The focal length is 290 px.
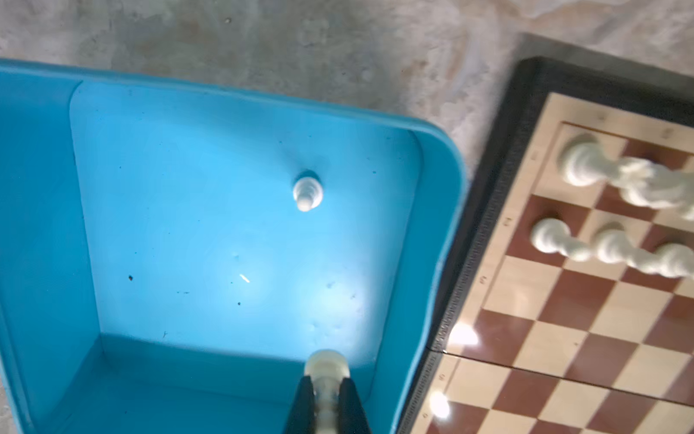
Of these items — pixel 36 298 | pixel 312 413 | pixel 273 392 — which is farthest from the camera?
pixel 273 392

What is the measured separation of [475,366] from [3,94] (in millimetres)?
255

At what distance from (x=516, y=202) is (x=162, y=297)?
0.674ft

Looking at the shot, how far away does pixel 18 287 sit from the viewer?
11.9 centimetres

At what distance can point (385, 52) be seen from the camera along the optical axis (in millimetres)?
142

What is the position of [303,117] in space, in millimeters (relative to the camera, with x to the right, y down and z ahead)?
(-23, -46, 146)

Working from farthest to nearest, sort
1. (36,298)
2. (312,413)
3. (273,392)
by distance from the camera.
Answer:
(273,392), (36,298), (312,413)

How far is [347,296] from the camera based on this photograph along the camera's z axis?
0.176 metres

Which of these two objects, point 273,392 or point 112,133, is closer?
point 112,133

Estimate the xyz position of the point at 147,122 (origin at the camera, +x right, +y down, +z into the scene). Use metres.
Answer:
(-0.103, -0.045, 0.142)

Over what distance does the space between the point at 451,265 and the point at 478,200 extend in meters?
0.035

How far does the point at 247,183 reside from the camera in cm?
15.4

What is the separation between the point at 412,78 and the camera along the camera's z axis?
5.74 inches

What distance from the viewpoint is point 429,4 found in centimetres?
13.7

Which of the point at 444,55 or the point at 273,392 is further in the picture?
the point at 273,392

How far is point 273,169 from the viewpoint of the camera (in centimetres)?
15.2

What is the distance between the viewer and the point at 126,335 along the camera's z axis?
0.178 metres

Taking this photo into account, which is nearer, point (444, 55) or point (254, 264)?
point (444, 55)

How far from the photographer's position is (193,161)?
0.149m

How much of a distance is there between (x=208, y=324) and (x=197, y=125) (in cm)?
11.4

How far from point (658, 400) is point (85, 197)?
35.4 cm

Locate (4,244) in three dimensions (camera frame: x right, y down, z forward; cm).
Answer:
(-14.7, 1.1, 11.2)

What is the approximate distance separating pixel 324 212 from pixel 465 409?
0.147 m
